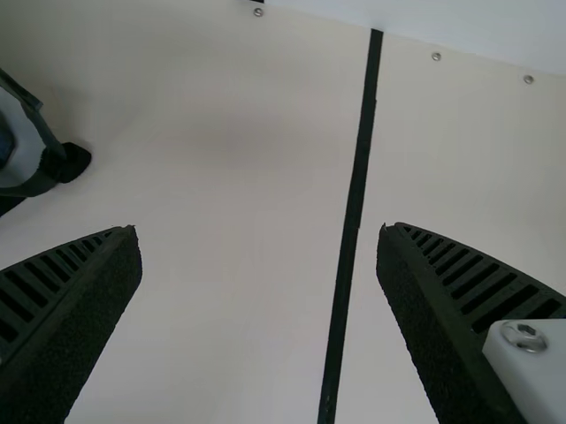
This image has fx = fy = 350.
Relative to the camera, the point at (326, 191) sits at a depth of 16 in.
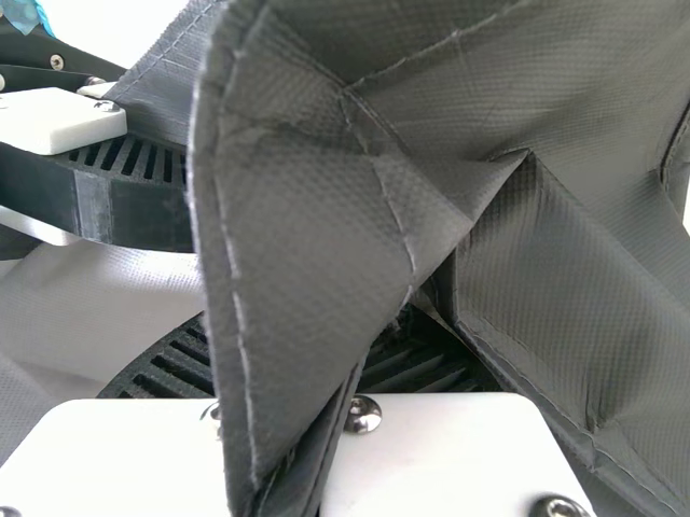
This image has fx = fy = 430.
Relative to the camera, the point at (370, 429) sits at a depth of 3 in.
